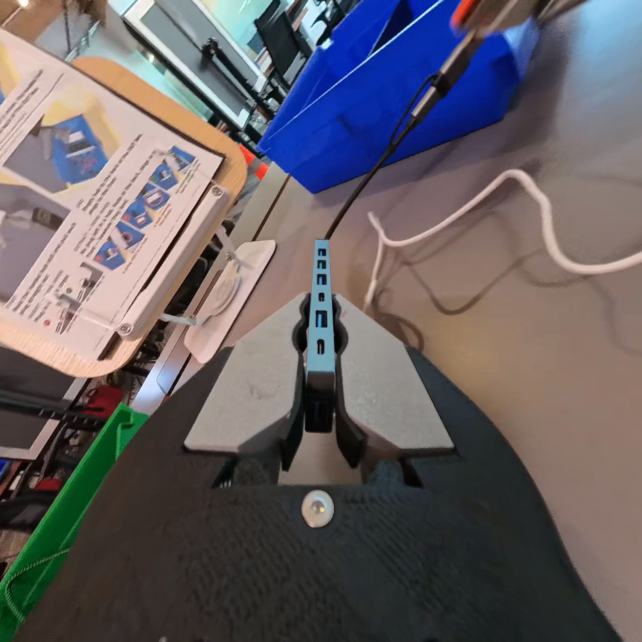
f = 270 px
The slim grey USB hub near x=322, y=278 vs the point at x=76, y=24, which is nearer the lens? The slim grey USB hub near x=322, y=278 is closest.
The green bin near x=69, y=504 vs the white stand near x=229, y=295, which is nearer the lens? The green bin is closest.
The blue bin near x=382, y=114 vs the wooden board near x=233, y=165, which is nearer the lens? The blue bin is closest.
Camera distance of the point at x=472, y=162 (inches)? 9.2 in or so.
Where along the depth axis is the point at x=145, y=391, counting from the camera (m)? It's 0.539 m away.
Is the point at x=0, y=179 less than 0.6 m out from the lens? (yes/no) Yes
